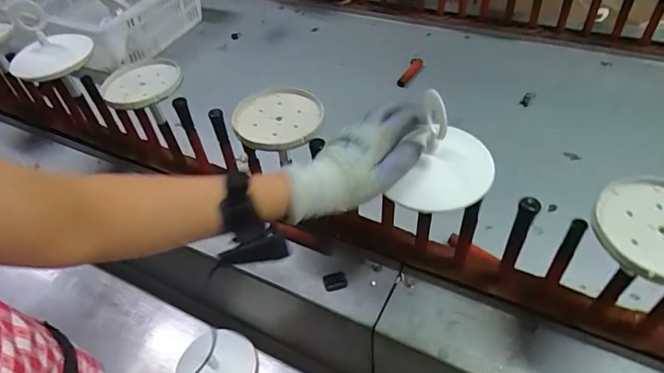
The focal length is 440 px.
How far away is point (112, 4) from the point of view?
107.7cm

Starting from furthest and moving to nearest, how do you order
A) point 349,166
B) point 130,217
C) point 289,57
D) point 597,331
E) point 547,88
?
1. point 289,57
2. point 547,88
3. point 597,331
4. point 349,166
5. point 130,217

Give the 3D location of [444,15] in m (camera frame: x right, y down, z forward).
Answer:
(0.260, -0.396, 1.022)

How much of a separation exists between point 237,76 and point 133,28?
24.4cm

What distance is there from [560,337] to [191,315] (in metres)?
0.575

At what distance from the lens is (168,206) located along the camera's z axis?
386 millimetres

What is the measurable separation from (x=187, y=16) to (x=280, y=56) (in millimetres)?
245

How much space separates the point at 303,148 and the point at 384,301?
0.722ft

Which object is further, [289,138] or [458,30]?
[458,30]

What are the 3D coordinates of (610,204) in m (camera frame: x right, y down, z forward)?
(0.257, 0.017, 0.407)

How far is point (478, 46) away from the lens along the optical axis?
97.9cm

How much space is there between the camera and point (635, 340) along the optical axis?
1.591 feet

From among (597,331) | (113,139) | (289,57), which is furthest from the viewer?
(289,57)

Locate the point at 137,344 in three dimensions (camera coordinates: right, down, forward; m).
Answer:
(-0.328, 0.268, 0.745)

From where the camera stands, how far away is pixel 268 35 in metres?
1.127

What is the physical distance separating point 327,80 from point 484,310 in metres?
0.661

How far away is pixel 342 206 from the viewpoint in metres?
0.431

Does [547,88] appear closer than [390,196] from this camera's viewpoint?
No

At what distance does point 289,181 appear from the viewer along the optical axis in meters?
0.422

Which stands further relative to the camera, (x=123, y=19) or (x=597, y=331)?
(x=123, y=19)

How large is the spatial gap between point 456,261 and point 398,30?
0.635m

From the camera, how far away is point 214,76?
102.5 centimetres

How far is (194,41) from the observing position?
108.5 centimetres
